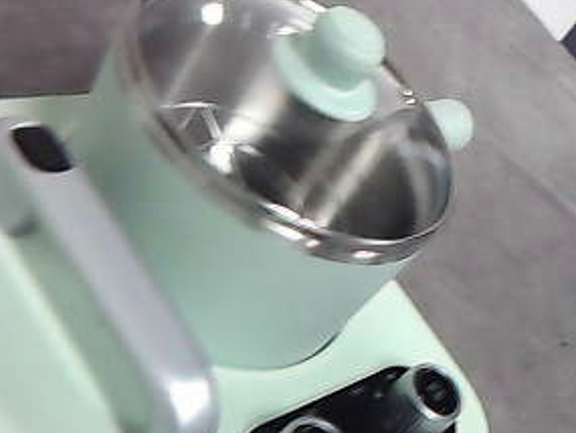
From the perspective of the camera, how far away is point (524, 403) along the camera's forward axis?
1.888 feet

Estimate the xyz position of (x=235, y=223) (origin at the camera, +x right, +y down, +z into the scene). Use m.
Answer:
(-0.019, 0.003, 0.345)

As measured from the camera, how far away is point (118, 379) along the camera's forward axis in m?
0.314

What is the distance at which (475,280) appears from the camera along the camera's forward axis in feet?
2.089

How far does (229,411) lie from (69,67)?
0.270 m

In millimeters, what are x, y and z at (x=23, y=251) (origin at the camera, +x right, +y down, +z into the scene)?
(-95, 14, 352)

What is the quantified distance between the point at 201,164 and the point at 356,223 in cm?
9.2

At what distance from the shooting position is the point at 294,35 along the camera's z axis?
38.2 cm

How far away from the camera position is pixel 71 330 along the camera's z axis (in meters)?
0.333

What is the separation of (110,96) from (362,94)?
0.327 ft

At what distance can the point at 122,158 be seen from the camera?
364 mm

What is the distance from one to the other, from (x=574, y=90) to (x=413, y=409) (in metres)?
0.619

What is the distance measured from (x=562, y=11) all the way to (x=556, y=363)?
97.0 cm

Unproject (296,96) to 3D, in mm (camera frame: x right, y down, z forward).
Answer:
(4, -49, 380)

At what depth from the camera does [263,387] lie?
0.406 m

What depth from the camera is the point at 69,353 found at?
332 mm

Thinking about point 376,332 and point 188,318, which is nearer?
point 188,318

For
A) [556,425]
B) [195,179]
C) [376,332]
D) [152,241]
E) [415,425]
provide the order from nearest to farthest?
[195,179] < [152,241] < [415,425] < [376,332] < [556,425]

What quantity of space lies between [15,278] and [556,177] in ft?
1.854

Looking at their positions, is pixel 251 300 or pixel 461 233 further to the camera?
pixel 461 233

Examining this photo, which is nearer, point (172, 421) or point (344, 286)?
point (172, 421)

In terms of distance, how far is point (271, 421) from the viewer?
1.285ft

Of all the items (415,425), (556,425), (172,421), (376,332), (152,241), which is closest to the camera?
(172,421)
